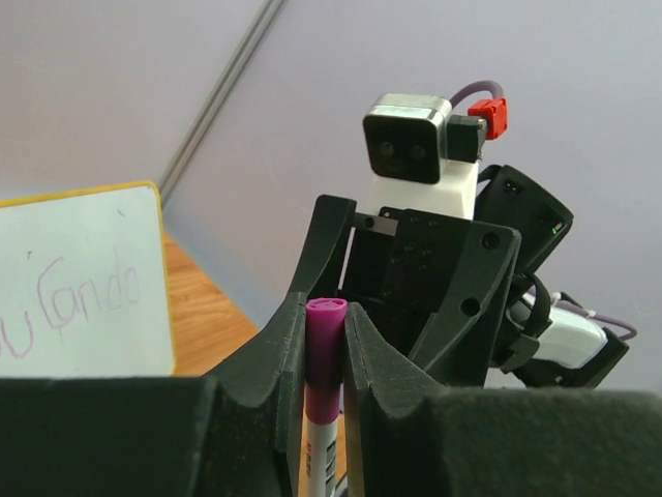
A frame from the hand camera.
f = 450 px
**Question:** Which is closer to where the photo was taken from, pixel (311, 382) or the whiteboard at (26, 281)?
**Answer:** Pixel (311, 382)

**Question:** Out of pixel (243, 304) and pixel (6, 94), which is closer in?
**Answer:** Pixel (6, 94)

**Question:** Estimate, in the real 3D scene, the distance from pixel (243, 304) to the whiteboard at (26, 281). [cm] A rough figure will do.
**Answer:** Around 64cm

**Question:** whether pixel (458, 304) is farther from the viewer than pixel (341, 135)
Reply YES or NO.
**Answer:** NO

**Question:** Tell me the distance from the viewpoint to pixel (160, 41). [cm] A rough figure will do.
**Answer:** Around 81cm

**Question:** Could you estimate how far pixel (469, 75) is from the camera (cm)? A rough figure will do.
**Answer:** Around 80cm

